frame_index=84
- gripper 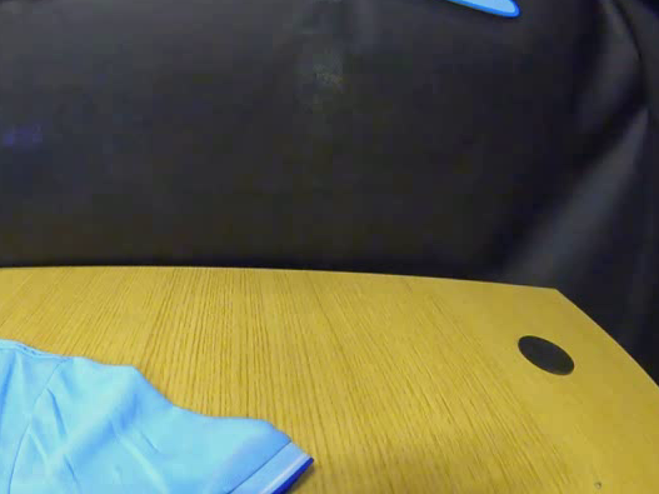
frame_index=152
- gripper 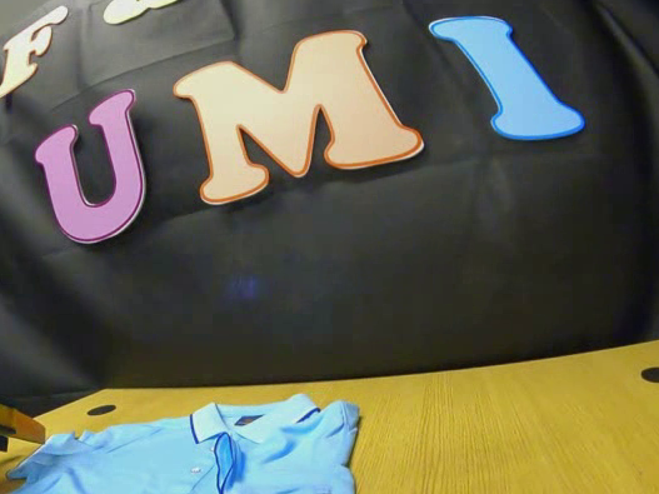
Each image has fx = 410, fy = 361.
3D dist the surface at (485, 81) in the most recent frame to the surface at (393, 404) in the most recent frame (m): 0.572
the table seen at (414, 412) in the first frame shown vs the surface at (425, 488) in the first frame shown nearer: surface at (425, 488) in the first frame shown
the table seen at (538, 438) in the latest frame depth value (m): 0.307
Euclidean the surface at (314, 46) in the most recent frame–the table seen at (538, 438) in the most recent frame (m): 0.697
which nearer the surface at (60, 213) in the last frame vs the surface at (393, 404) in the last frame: surface at (393, 404) in the last frame
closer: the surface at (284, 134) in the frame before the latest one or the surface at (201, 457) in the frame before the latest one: surface at (201, 457) in the frame before the latest one
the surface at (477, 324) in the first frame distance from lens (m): 0.348
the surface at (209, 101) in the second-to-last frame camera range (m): 0.315
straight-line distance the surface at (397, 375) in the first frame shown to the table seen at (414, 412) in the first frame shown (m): 0.037
